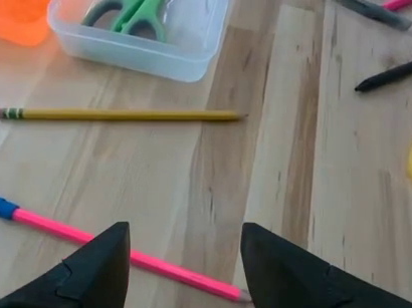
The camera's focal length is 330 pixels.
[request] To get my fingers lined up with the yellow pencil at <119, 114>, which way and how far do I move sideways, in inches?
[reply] My estimate is 1.7 inches left.
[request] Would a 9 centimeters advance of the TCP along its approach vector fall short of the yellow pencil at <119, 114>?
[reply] yes
